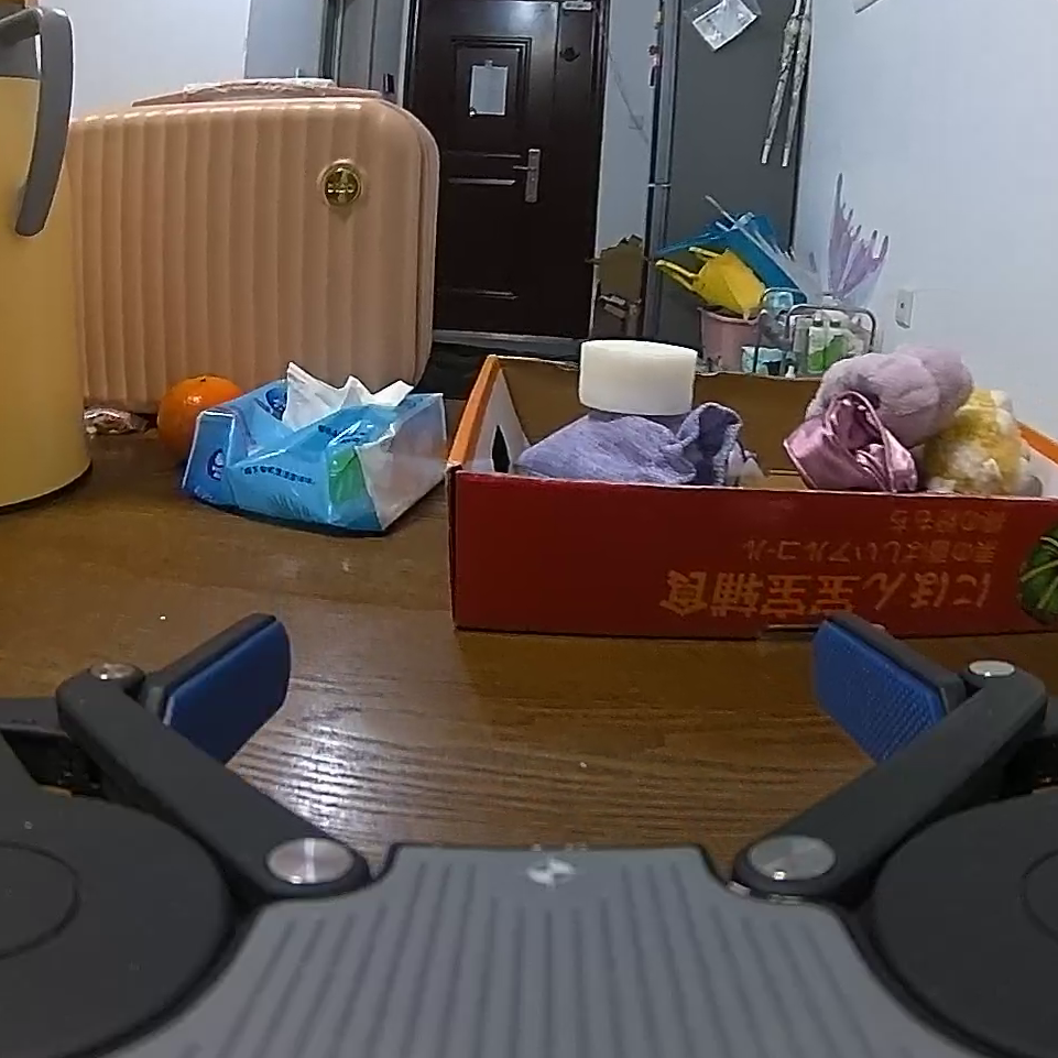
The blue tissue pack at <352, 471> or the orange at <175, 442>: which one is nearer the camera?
The blue tissue pack.
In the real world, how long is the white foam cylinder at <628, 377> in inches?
2.3 inches.
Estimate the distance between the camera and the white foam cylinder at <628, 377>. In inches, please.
16.0 inches.
